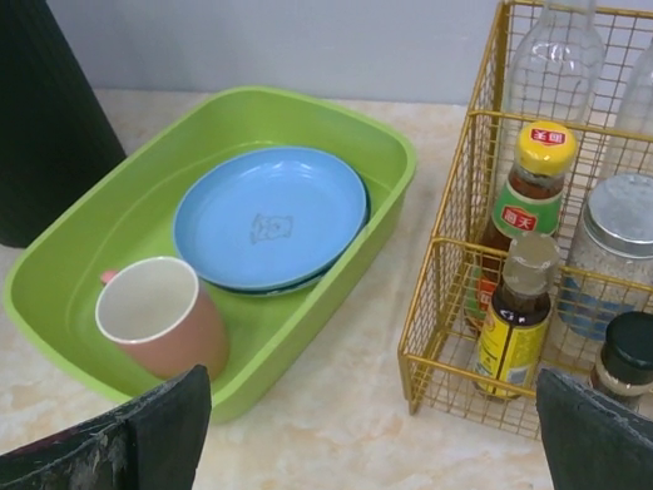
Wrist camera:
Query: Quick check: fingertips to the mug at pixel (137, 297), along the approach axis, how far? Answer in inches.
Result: 8.5in
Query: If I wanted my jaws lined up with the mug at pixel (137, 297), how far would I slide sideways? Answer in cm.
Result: 20.3cm to the left
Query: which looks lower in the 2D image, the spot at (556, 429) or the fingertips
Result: The spot at (556, 429)
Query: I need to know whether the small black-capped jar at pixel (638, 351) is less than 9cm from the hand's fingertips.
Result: No
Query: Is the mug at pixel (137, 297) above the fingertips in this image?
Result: Yes
